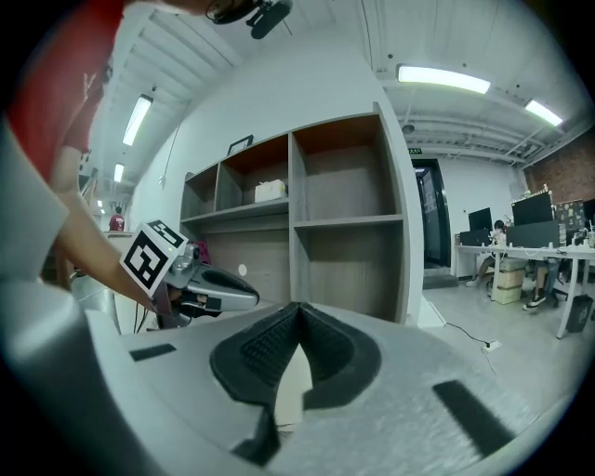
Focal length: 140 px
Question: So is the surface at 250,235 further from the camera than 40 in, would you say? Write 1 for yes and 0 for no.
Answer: 0

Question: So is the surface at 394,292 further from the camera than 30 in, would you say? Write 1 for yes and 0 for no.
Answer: 0

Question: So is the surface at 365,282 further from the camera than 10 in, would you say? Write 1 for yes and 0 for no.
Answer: 1

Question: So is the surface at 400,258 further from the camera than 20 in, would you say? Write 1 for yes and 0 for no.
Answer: 0

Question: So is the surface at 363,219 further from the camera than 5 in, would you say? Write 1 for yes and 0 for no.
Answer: 1

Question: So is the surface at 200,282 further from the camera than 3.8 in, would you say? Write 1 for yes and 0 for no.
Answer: 1

